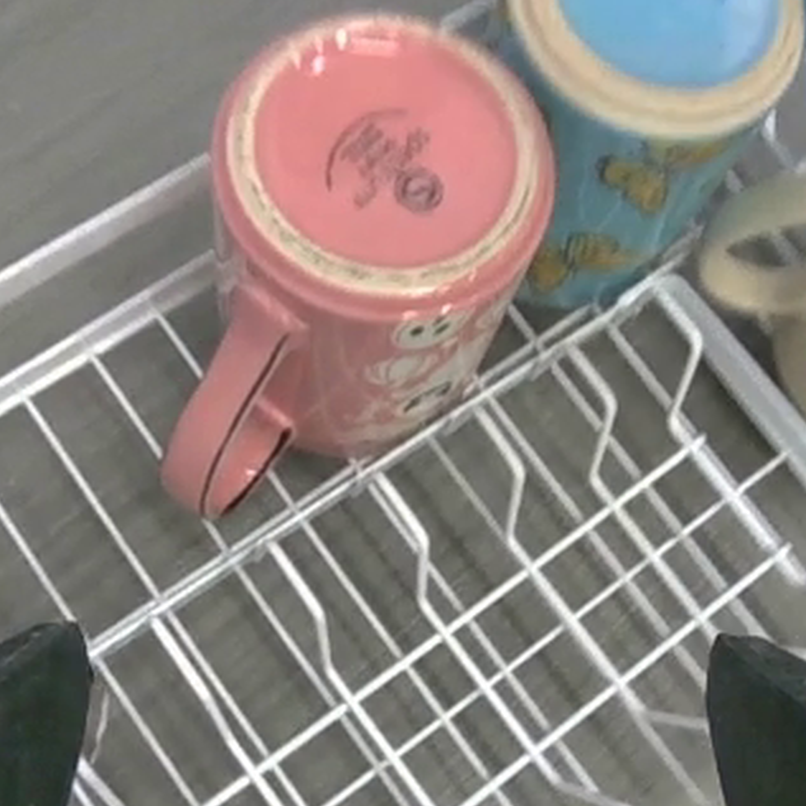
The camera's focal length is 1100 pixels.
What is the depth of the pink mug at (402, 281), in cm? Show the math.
Actual size ≈ 7.0 cm
Edges: (220, 253), (507, 298)
Apparent size = √((507 − 220)² + (298 − 253)²) = 291 px
Depth = focal length × actual size ÷ apparent size = 1100 × 7.0 ÷ 291 = 26.5 cm
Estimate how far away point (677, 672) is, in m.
0.402
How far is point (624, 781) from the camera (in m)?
0.396
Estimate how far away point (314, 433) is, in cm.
34.2
